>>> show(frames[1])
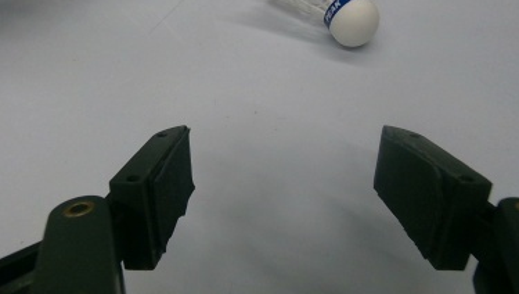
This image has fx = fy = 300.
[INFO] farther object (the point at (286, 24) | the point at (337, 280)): the point at (286, 24)
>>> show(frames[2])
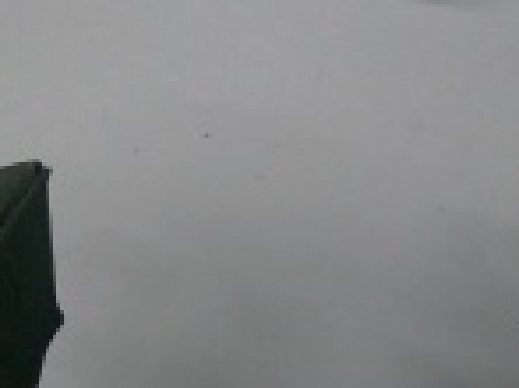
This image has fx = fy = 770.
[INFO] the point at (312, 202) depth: 14.1 cm
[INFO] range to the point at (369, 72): 15.8 cm
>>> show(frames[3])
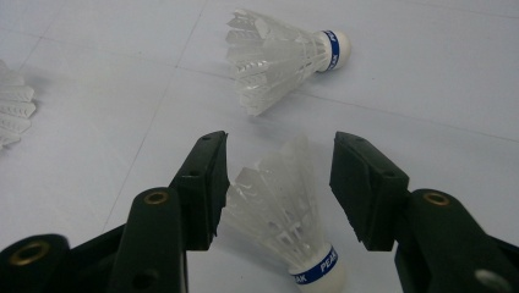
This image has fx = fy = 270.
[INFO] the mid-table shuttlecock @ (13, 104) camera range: 19.1 cm
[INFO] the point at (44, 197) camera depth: 17.0 cm
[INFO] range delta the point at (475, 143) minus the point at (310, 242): 4.4 cm
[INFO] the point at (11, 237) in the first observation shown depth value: 12.7 cm
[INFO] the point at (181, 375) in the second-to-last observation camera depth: 12.4 cm
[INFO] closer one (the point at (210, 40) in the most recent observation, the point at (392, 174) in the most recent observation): the point at (392, 174) in the most recent observation
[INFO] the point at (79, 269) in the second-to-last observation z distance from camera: 13.8 cm
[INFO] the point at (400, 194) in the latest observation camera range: 7.3 cm
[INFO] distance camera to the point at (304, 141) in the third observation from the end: 13.7 cm
